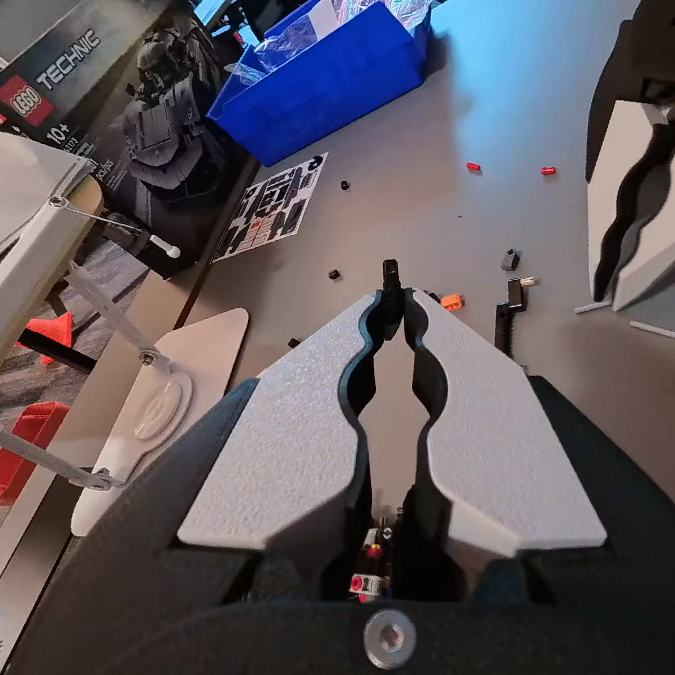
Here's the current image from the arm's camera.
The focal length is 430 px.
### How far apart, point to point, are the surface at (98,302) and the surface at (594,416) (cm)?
43.2

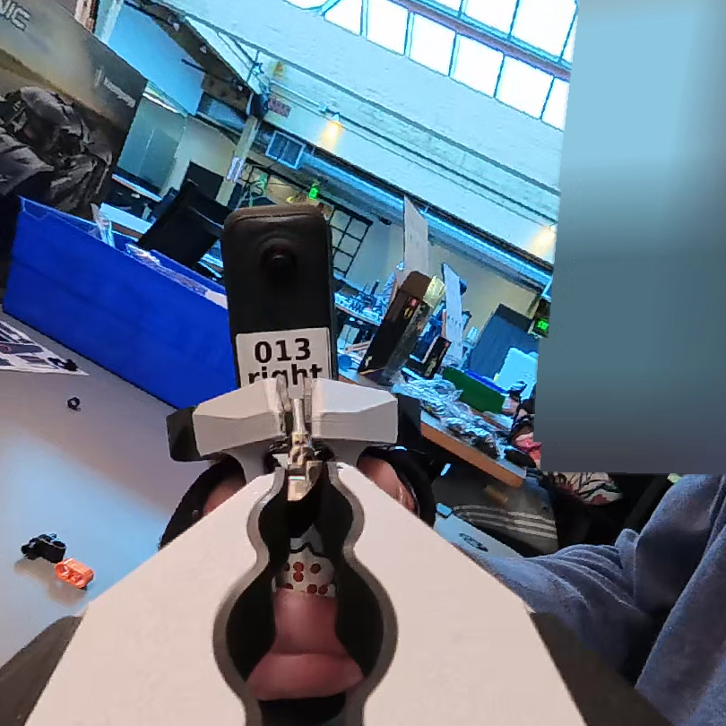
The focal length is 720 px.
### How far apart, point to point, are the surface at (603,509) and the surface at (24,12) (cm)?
182.6

